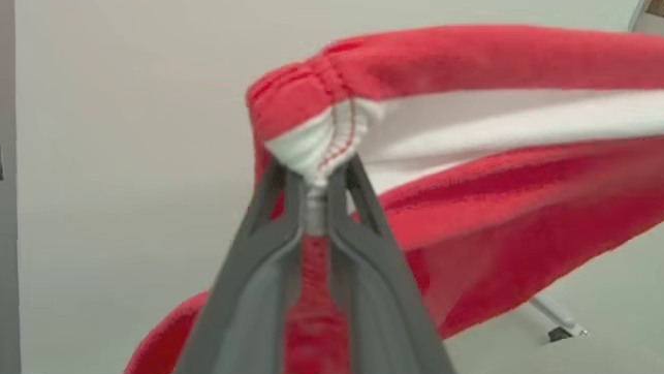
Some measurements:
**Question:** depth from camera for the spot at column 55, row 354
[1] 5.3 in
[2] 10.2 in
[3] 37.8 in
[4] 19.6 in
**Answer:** [4]

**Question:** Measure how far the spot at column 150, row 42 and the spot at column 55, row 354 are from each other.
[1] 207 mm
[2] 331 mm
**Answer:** [2]

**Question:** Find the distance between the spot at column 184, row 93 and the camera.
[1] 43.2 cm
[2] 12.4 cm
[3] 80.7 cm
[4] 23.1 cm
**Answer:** [1]

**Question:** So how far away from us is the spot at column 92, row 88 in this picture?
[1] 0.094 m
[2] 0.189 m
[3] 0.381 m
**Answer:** [3]

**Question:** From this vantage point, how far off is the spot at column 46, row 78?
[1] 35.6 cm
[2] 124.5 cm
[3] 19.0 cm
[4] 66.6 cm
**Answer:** [1]

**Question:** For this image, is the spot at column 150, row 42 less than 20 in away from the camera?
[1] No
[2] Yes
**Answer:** [2]

